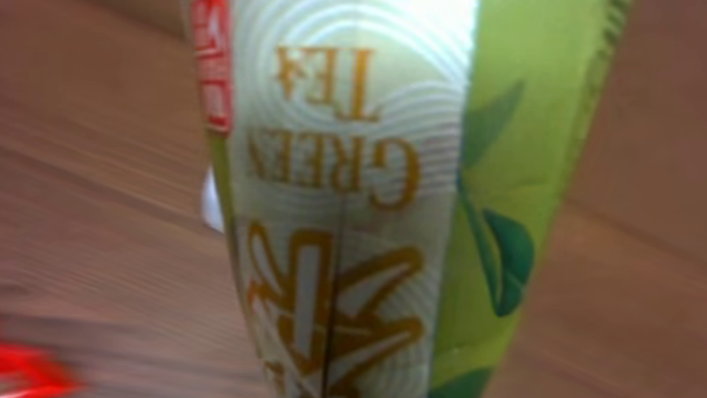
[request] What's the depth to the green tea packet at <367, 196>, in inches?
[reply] 2.1 in
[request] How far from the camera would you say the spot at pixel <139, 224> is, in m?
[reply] 0.347 m
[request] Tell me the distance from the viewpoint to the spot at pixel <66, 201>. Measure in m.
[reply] 0.341 m
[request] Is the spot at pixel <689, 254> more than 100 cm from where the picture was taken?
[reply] No
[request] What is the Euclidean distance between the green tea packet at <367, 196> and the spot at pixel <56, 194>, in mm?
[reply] 367 mm
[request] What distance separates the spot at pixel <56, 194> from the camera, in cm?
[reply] 34.2 cm
